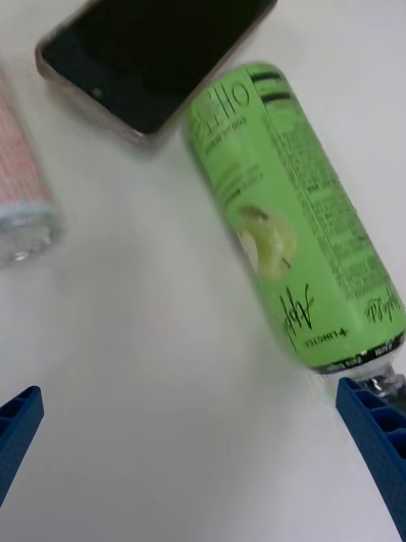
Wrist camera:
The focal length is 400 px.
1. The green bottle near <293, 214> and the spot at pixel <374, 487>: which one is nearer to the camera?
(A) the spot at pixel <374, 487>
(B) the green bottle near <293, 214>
(B) the green bottle near <293, 214>
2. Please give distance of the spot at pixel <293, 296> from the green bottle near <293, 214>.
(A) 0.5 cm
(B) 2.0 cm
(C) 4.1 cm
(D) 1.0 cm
(C) 4.1 cm
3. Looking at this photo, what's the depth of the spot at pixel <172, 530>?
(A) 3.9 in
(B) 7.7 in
(B) 7.7 in
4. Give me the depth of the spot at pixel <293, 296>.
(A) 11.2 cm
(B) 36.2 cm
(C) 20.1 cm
(C) 20.1 cm
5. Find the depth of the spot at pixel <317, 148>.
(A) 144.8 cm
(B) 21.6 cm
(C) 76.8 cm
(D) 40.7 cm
(B) 21.6 cm
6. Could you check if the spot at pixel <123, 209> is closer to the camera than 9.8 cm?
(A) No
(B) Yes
(A) No
